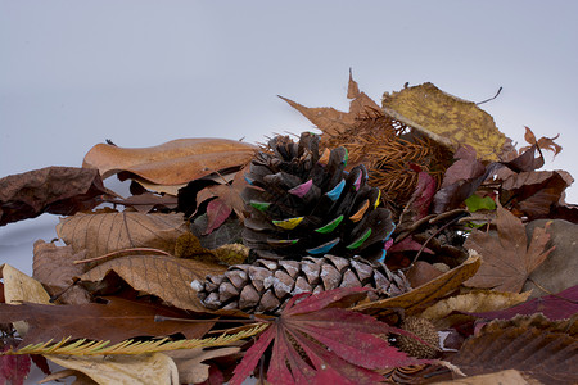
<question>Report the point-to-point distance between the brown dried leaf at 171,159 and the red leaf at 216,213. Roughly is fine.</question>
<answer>4 in.</answer>
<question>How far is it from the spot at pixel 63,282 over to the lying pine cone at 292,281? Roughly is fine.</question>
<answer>5 in.</answer>
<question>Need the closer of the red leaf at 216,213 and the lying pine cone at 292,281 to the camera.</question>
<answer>The lying pine cone.</answer>
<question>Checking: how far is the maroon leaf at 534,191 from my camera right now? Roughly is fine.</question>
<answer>22 in.</answer>
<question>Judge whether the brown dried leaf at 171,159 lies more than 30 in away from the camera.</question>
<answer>Nope.</answer>
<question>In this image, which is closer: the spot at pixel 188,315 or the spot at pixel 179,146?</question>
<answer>The spot at pixel 188,315.</answer>
